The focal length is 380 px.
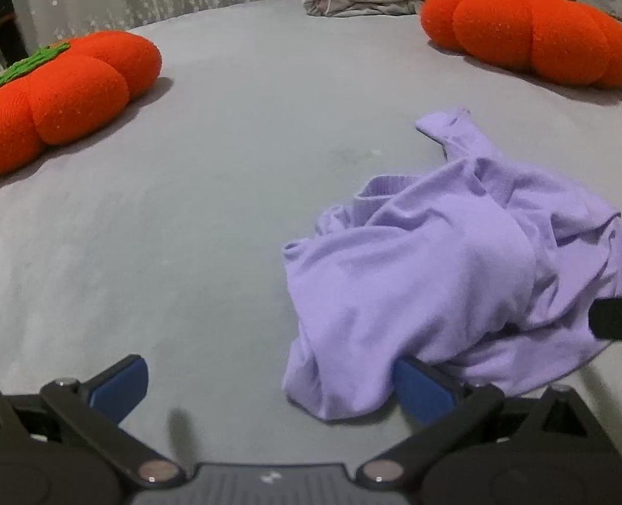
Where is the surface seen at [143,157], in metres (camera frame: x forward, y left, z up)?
(0.339, 0.162, 0.095)

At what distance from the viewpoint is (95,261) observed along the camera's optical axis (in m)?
0.236

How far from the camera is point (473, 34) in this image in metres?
0.428

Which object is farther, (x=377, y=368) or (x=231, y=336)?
(x=231, y=336)

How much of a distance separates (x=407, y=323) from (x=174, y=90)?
1.551 ft

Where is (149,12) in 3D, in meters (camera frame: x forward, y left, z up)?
(1.812, 0.931, 1.471)

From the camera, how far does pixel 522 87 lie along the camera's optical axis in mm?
406

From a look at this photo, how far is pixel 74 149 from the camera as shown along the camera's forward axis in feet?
1.232

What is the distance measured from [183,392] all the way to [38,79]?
43.4 centimetres

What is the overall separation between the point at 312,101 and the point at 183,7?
2.056 m

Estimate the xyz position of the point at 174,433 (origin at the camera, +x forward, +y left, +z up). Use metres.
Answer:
(0.152, 0.061, -0.083)

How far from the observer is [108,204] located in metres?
0.286

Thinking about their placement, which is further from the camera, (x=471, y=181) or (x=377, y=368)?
(x=471, y=181)

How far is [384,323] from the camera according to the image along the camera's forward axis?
15.8cm

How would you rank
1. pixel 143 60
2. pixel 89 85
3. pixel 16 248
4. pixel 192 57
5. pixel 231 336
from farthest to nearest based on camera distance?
pixel 192 57, pixel 143 60, pixel 89 85, pixel 16 248, pixel 231 336

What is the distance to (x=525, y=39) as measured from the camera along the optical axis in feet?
1.260

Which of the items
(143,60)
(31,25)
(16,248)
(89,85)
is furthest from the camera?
(31,25)

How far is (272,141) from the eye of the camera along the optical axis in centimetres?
33.2

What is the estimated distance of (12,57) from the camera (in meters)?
1.702

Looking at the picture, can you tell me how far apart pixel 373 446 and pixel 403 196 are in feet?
0.394

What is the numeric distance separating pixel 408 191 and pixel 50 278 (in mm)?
244

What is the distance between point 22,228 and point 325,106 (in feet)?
1.065
